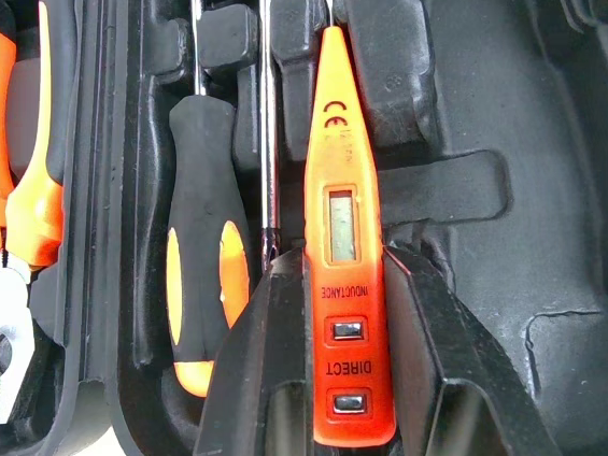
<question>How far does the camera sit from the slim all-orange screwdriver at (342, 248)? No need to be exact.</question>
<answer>Estimated at 4 inches.</answer>
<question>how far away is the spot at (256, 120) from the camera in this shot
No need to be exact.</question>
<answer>The spot at (256, 120) sits about 4 inches away.</answer>
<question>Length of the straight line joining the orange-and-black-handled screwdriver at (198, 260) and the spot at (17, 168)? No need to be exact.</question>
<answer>The distance is about 3 inches.</answer>
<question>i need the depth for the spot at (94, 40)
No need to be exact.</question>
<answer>I'd estimate 5 inches.</answer>
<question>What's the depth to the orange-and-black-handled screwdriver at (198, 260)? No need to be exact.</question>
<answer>Somewhere near 4 inches.</answer>
